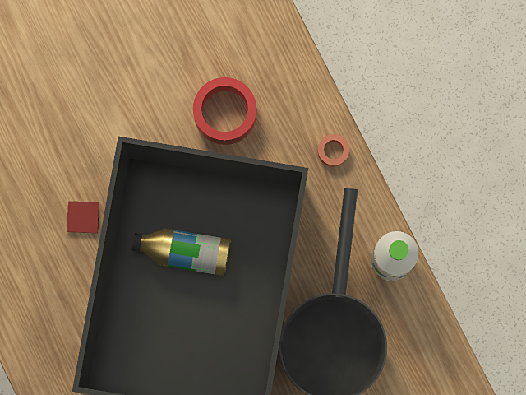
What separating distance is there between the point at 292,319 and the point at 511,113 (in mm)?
1183

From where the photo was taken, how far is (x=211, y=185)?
3071 millimetres

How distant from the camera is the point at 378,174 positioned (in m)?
3.078

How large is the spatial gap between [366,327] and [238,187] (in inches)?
12.23

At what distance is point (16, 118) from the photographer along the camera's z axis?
10.129ft

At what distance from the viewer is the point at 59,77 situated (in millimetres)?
3097

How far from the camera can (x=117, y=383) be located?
302.9 cm

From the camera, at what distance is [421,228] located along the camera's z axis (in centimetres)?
401.0

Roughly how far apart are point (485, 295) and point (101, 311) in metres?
1.208

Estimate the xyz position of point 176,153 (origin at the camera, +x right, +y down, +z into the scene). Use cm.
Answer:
(-13.6, -6.9, 293.5)

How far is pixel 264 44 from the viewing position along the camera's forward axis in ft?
10.188

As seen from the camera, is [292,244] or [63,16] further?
[63,16]

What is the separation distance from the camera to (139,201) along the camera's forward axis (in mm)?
3067

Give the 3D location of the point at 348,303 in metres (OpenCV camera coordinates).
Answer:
(0.138, 0.171, 3.033)

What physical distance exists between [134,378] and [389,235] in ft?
1.563

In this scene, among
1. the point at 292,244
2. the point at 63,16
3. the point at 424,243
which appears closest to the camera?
the point at 292,244

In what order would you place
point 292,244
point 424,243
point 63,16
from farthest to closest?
point 424,243 → point 63,16 → point 292,244

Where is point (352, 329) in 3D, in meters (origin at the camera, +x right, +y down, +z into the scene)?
(0.146, 0.214, 3.040)

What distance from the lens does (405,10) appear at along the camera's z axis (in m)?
4.072

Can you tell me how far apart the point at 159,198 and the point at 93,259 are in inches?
5.75

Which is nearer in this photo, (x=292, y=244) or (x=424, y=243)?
(x=292, y=244)

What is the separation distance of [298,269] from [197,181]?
8.65 inches

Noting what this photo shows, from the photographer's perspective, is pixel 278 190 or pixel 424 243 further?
pixel 424 243
